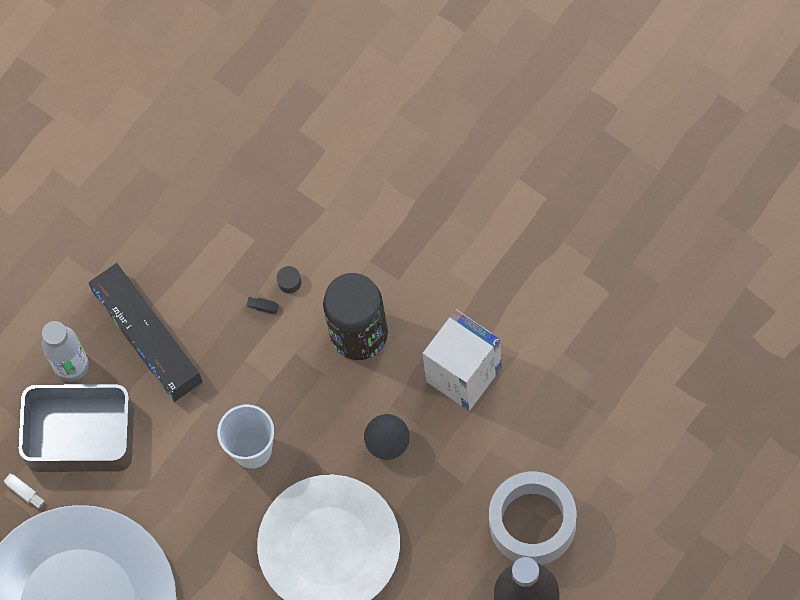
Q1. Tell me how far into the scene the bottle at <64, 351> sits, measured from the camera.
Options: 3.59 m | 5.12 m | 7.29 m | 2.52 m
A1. 3.59 m

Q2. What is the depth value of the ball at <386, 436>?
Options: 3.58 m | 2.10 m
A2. 3.58 m

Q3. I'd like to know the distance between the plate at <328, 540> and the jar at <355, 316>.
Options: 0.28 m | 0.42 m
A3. 0.28 m

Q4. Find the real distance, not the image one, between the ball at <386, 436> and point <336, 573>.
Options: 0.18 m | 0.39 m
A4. 0.18 m

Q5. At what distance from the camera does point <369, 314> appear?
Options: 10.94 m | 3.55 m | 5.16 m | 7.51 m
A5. 3.55 m

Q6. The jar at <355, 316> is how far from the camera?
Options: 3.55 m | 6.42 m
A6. 3.55 m

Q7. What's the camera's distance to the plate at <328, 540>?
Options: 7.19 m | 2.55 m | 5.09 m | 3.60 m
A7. 3.60 m

